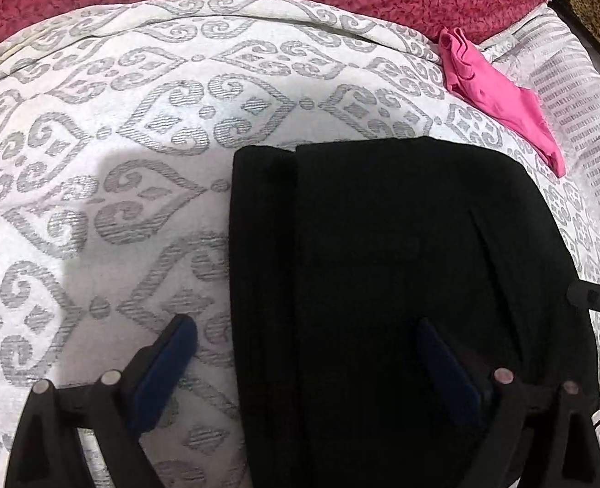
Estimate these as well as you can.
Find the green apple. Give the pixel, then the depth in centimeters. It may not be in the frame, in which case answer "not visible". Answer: not visible
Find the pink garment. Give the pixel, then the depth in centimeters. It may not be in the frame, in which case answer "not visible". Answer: <496, 88>, 34.4 centimeters
